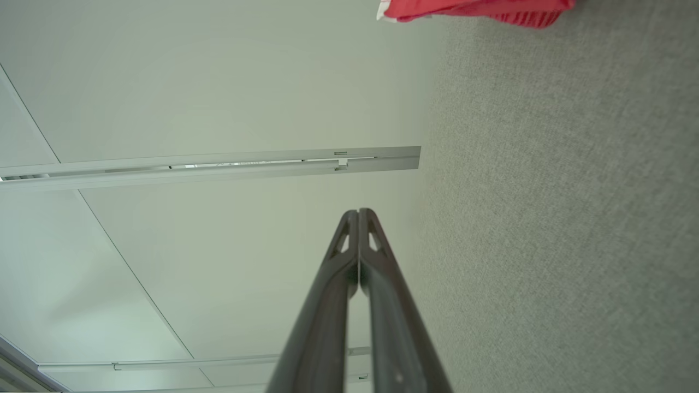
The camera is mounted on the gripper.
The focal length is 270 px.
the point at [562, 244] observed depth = 148mm
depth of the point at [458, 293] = 279mm
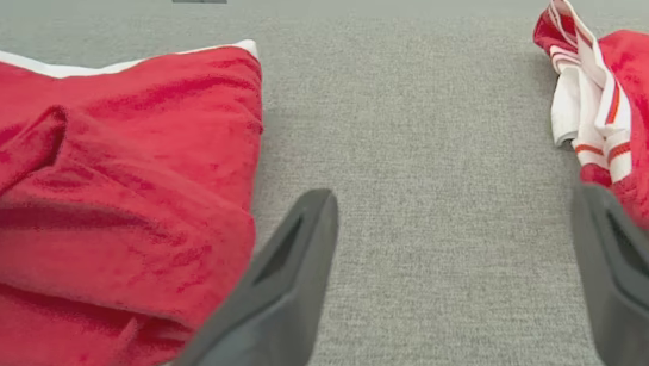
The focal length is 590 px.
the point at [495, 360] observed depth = 196mm
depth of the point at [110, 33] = 413mm
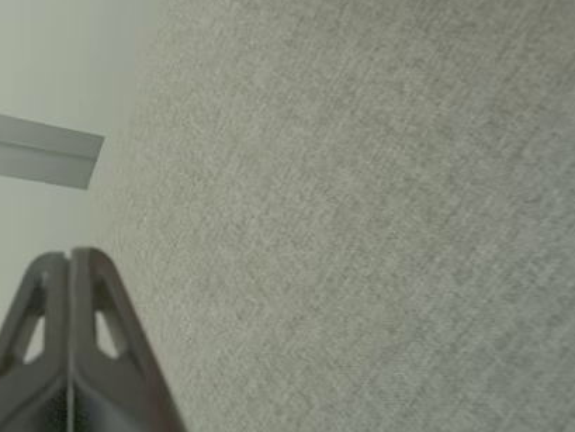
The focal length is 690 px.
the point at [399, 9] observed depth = 214mm
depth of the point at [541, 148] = 172mm
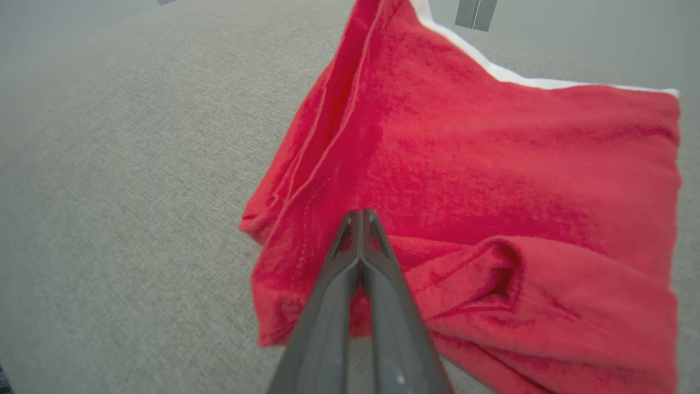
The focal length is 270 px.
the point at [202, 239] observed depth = 143mm
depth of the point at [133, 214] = 157mm
